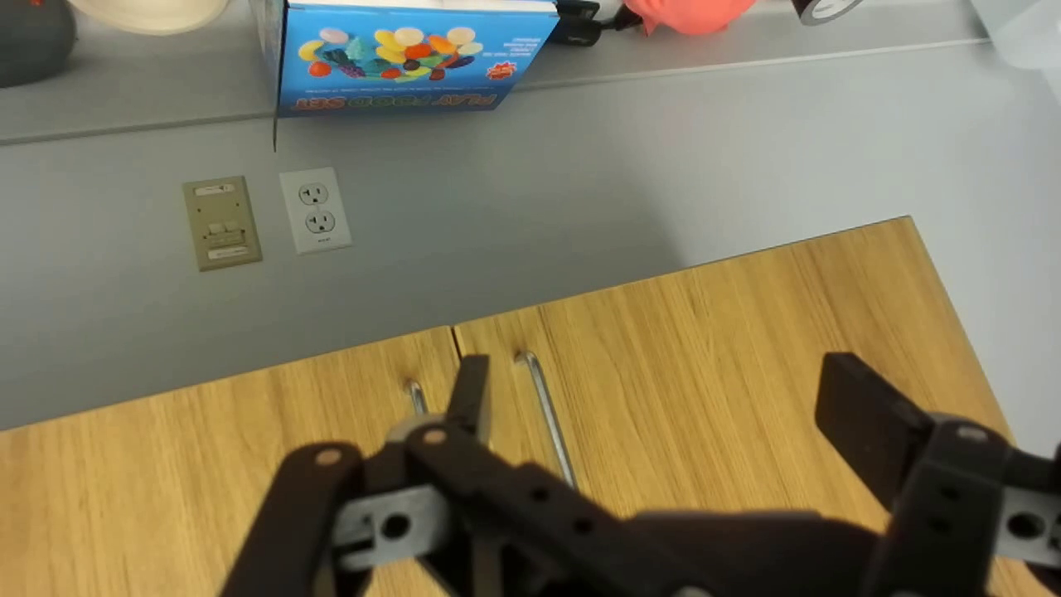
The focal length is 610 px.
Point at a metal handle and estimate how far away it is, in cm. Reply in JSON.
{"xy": [525, 357], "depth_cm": 41.8}
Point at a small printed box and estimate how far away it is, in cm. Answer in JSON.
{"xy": [362, 55], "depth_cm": 61.1}
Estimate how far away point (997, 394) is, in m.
1.079
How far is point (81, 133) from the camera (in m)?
0.716
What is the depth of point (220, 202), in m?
0.754
